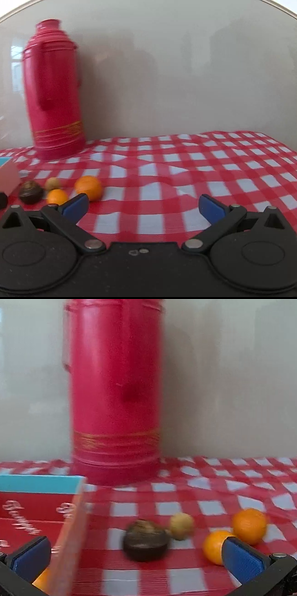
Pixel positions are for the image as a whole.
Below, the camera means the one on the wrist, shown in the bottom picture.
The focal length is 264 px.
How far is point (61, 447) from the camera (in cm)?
51.9
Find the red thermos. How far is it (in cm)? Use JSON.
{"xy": [116, 373], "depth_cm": 32.3}
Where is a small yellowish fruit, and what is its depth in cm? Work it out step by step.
Location: (181, 526)
Edge pixels: (178, 540), (184, 513)
Size in the image = sqrt((184 - 178)^2 + (540 - 513)^2) = 28 px
True size ≈ 2.8 cm
Depth = focal length * true size / size in the image = 264 * 2.8 / 28 = 26.4 cm
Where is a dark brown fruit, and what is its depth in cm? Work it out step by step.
Location: (145, 544)
Edge pixels: (123, 534), (167, 550)
Size in the image = sqrt((167 - 123)^2 + (550 - 534)^2) = 47 px
True size ≈ 4.3 cm
Depth = focal length * true size / size in the image = 264 * 4.3 / 47 = 24.2 cm
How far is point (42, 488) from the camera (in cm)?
27.4
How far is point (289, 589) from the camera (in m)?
0.079
